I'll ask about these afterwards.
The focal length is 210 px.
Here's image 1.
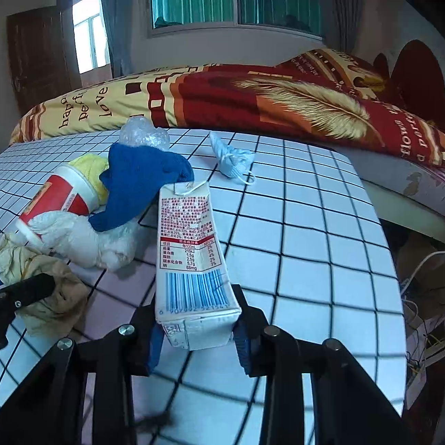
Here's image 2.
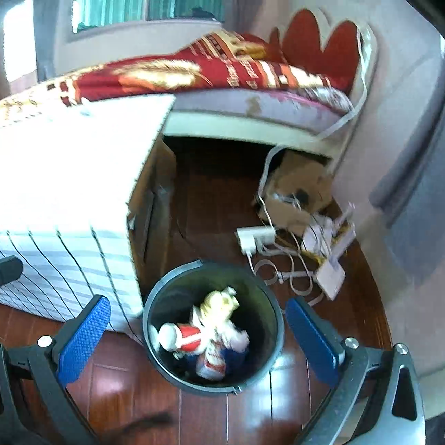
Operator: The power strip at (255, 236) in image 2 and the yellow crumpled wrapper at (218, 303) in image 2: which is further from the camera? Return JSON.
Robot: {"value": "power strip"}
